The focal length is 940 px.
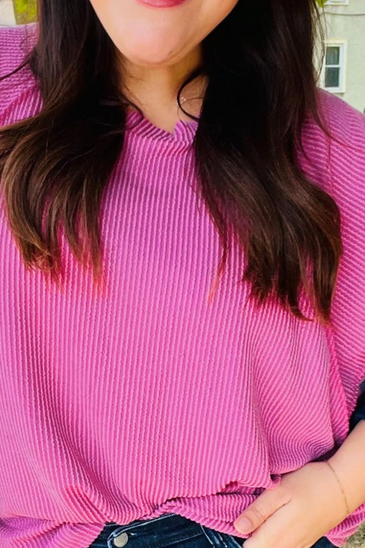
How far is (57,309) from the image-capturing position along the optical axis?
1.13 meters

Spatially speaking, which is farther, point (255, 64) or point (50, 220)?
point (255, 64)

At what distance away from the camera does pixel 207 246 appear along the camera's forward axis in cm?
117

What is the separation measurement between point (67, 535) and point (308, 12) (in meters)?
0.78

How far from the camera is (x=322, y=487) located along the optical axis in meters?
1.26

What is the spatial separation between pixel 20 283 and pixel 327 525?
53cm

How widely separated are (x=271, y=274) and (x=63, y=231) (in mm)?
263

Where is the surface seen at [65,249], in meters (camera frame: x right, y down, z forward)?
(-0.14, -0.03, 1.11)

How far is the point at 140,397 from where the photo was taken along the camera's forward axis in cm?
115

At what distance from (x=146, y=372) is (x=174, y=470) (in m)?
0.13

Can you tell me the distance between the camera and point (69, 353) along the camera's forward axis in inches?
44.8

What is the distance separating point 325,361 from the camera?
1.24m

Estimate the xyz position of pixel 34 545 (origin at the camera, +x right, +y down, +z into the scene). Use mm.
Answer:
(-193, 354, 1212)

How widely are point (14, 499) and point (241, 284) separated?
1.31ft

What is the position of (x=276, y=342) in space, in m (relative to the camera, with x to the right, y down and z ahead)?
(0.12, 0.09, 1.20)

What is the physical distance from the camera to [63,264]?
1.12m

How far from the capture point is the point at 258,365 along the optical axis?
1.19 m

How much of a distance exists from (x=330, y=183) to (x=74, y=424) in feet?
1.51

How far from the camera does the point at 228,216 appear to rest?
117cm
